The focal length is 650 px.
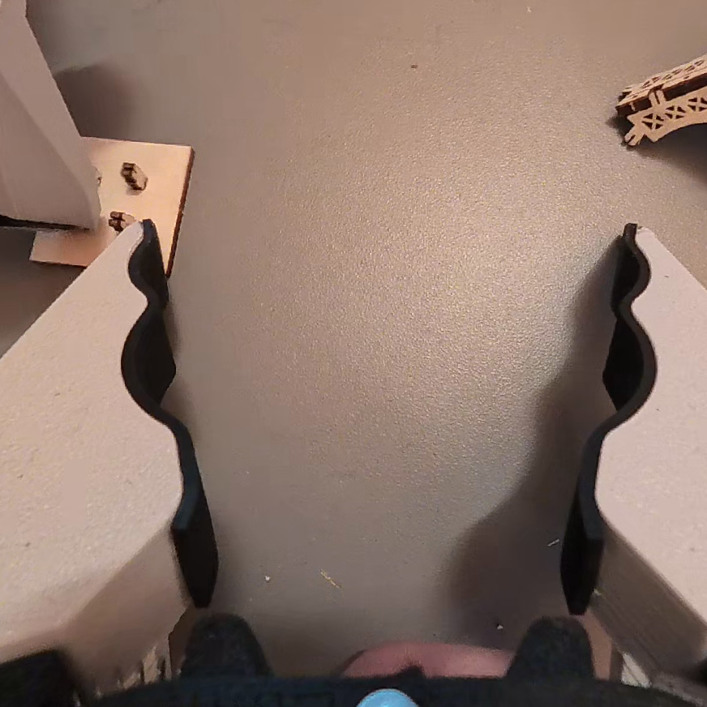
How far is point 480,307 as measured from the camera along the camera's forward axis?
146 millimetres

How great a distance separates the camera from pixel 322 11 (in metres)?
0.159

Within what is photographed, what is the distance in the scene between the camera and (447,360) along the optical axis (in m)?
0.145

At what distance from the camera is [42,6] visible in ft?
0.542

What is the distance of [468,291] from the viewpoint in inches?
5.77

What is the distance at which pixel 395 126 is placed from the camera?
0.153m

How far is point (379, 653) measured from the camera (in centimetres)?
13.8

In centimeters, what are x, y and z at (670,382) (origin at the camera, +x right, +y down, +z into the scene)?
(4.3, 0.3, 8.7)

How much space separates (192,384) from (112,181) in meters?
0.053

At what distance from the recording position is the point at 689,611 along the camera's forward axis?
0.063m

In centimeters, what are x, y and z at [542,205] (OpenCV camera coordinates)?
(4.5, -3.6, 14.8)

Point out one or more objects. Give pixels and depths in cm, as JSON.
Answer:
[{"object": "small square wooden plate", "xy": [153, 173], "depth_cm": 15.5}]
